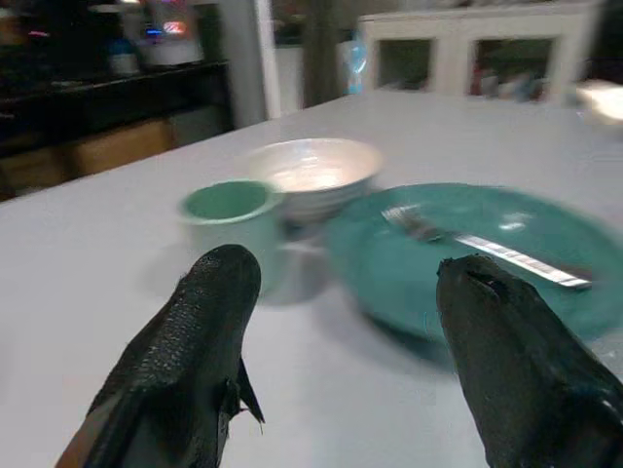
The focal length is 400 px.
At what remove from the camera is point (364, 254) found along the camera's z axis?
35.2 cm

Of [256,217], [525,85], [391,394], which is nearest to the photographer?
[391,394]

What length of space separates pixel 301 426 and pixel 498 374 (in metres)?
0.18

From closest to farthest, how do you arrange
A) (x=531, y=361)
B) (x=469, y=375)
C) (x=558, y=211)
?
1. (x=531, y=361)
2. (x=469, y=375)
3. (x=558, y=211)

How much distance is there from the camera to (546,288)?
0.30m

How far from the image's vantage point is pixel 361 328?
292 millimetres

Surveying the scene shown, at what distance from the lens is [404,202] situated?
0.40 metres

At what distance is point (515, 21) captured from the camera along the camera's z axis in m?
1.02

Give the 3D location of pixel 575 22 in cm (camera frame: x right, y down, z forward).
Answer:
(63.5, -52.1, 94.0)

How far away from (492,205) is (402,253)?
0.11m

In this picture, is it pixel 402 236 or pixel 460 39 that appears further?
pixel 460 39

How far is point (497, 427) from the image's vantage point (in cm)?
7.3

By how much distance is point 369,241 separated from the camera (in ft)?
1.21

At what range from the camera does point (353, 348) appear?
0.28 meters

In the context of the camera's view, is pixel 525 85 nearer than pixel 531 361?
No

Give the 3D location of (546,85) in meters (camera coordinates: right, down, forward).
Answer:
(0.623, -0.409, 1.038)

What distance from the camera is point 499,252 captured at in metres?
0.35

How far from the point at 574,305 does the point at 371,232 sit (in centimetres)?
17.1

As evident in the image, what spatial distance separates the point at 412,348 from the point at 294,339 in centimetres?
8.3

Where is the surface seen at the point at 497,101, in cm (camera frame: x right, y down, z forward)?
(41.1, -30.4, 86.9)

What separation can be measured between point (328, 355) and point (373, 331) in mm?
39

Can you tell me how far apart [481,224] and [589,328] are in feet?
0.49
